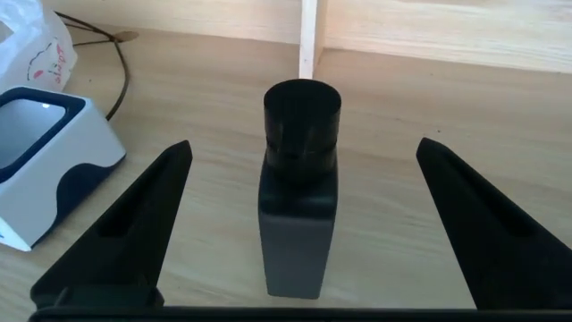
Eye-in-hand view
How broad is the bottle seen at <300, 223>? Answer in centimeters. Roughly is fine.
3 cm
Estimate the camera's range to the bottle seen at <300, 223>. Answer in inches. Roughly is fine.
5 in
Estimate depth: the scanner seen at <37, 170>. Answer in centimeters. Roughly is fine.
21 cm
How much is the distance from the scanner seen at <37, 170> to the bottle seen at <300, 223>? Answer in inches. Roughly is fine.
8 in
